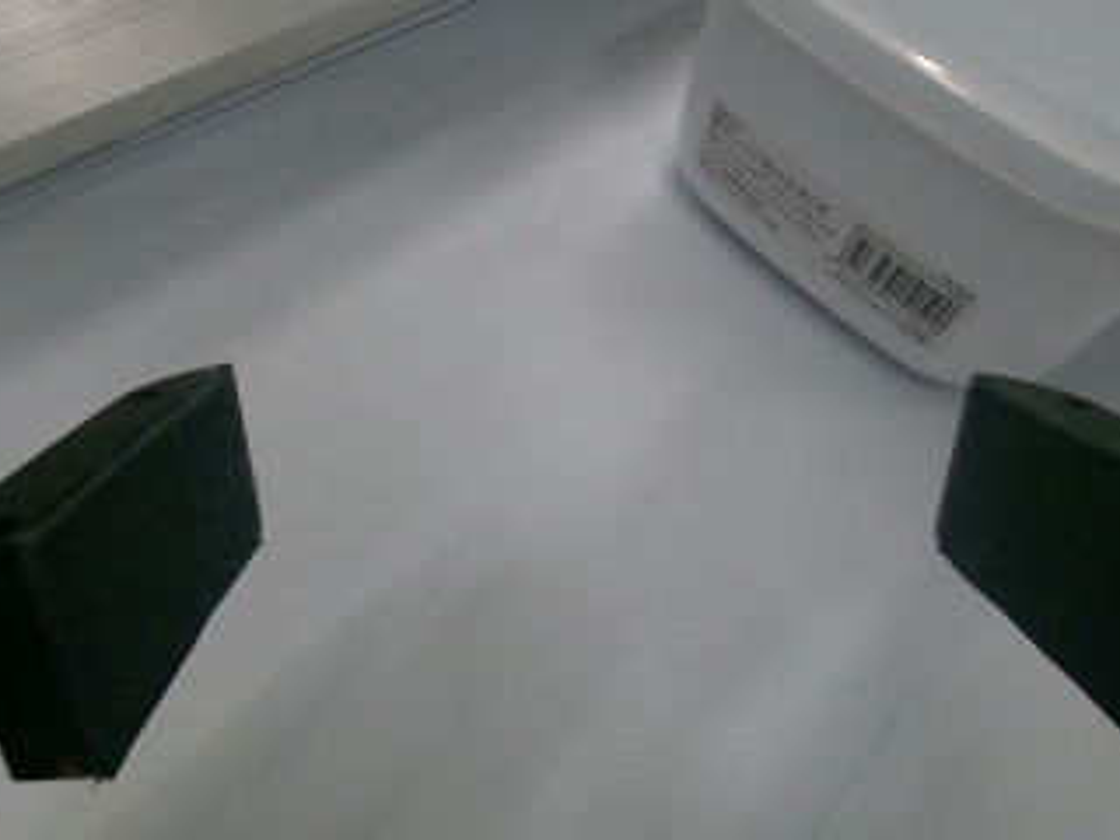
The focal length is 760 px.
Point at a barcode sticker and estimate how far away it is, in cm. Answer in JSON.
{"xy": [820, 229], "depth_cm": 16.5}
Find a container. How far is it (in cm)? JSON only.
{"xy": [981, 162], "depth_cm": 12.7}
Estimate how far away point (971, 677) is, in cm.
14.0
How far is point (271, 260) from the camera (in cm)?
17.4
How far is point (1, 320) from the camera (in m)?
0.159
